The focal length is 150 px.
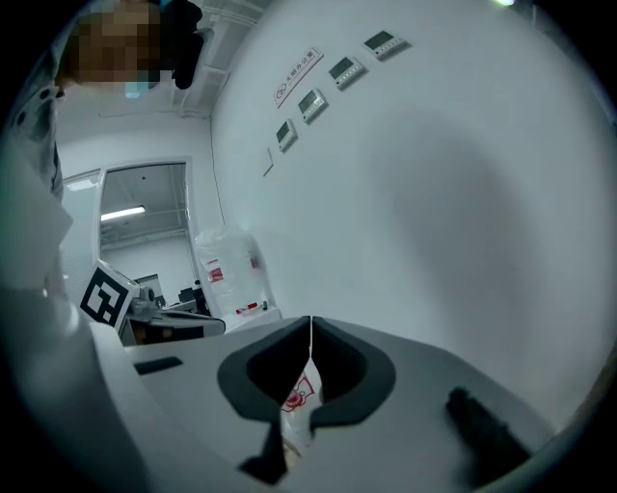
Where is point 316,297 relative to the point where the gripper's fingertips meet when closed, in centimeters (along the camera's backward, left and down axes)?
(-36.0, -2.6, 11.2)

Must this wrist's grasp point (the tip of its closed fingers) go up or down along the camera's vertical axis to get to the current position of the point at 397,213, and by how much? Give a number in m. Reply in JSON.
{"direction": "up", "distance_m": 0.118}

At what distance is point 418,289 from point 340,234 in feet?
0.695

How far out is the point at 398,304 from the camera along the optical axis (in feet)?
0.911

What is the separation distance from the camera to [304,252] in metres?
0.465

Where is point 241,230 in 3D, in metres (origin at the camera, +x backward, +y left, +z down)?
(-0.727, 0.368, -0.088)

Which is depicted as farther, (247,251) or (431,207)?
(247,251)

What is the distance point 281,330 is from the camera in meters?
0.082

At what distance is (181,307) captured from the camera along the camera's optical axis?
2735mm

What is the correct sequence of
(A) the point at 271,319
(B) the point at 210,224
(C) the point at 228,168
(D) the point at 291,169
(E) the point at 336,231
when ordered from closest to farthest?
(E) the point at 336,231 → (D) the point at 291,169 → (A) the point at 271,319 → (C) the point at 228,168 → (B) the point at 210,224

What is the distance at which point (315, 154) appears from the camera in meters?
0.355

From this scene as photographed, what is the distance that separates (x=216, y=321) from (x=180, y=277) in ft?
16.071

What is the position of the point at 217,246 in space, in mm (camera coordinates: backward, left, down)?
(-593, 423, -5)

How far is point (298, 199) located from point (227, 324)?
0.628m

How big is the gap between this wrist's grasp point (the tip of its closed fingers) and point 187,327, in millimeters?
161

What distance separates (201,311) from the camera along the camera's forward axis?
8.824 feet

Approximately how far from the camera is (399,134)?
208mm

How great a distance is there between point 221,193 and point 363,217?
1.234 meters

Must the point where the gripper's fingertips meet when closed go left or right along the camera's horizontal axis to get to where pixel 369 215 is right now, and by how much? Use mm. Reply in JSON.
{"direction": "right", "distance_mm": 131}

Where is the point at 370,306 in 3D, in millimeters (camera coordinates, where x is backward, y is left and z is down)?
(-329, -147, 147)

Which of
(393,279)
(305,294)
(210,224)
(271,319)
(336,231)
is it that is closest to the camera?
(393,279)

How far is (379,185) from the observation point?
26.3cm

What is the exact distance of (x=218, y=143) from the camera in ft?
3.364

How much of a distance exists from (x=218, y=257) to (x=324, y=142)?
2.044 feet

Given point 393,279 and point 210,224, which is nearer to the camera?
point 393,279

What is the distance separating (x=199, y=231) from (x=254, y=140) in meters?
0.981
